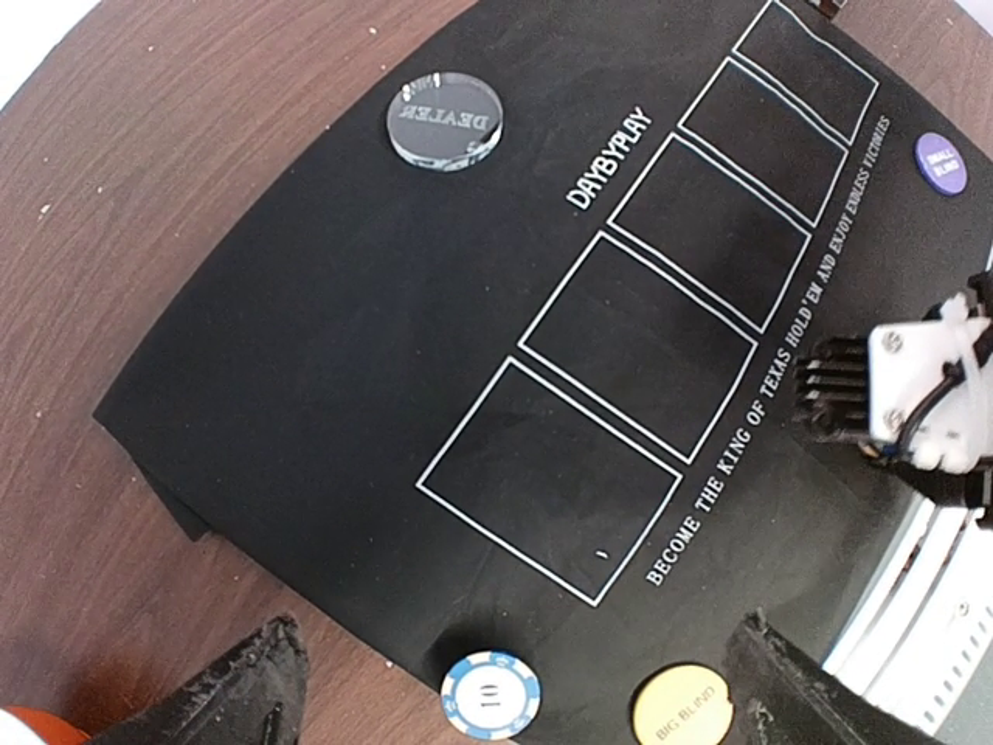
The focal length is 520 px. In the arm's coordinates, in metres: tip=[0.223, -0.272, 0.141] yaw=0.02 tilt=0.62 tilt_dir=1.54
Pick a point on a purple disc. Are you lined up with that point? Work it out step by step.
Purple disc: at (939, 159)
Going straight down, the gripper lands at: (508, 562)
Offset right in the picture: about 0.300 m
Offset up in the picture: about 0.239 m
Picture right, in the arm's axes = (cos(yaw), sin(yaw)) = (cos(0.02), sin(0.02)) = (1.000, 0.020)
Picture up, in the arm's axes = (-sin(yaw), cos(yaw)) = (-0.020, 1.000)
Move = offset right * picture right + offset up * picture up = 0.300 * (1.000, 0.020) + 0.239 * (-0.020, 1.000) = (0.295, 0.245) m
New position = tip + move = (0.223, -0.272) + (0.295, 0.245) = (0.518, -0.027) m
Distance to move = sqrt(0.295^2 + 0.245^2) = 0.383 m
Lined up (within 0.02 m)? 0.383 >= 0.02, so no
